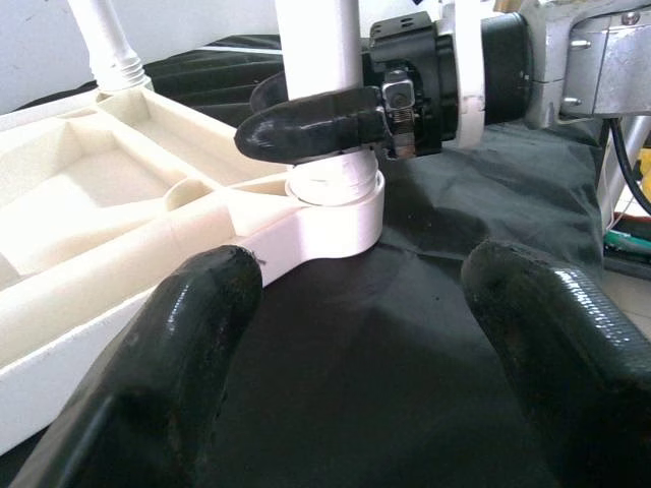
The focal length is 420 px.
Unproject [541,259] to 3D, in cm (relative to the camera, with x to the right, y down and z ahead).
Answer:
(4.0, 0.3, 7.7)

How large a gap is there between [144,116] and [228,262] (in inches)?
14.89

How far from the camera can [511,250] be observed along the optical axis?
0.085 metres

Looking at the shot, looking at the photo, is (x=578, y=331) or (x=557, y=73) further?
(x=557, y=73)

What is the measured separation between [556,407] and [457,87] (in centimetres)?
14.0

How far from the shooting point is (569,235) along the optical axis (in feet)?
0.783

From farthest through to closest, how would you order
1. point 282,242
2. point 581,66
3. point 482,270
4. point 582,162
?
point 582,162
point 282,242
point 581,66
point 482,270

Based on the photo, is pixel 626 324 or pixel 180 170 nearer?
pixel 626 324

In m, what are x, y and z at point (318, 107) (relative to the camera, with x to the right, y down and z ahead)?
(-0.004, -0.056, 0.172)

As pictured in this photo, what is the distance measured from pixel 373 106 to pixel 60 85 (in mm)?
491

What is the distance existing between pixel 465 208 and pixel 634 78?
0.120 meters

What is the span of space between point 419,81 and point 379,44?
0.078ft

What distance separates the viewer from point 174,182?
0.282 metres

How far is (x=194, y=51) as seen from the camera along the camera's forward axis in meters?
0.624

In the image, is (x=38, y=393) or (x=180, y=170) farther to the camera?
(x=180, y=170)

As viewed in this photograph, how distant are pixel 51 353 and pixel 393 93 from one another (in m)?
0.174

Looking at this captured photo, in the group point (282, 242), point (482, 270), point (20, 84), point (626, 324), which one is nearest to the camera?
point (626, 324)

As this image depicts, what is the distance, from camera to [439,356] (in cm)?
18.3

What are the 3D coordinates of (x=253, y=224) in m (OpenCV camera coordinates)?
(-0.040, -0.010, 0.221)

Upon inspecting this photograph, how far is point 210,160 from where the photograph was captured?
32.1 centimetres

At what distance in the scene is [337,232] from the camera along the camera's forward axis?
22.4cm

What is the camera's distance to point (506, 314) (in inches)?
3.24

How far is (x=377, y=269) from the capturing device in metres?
0.231
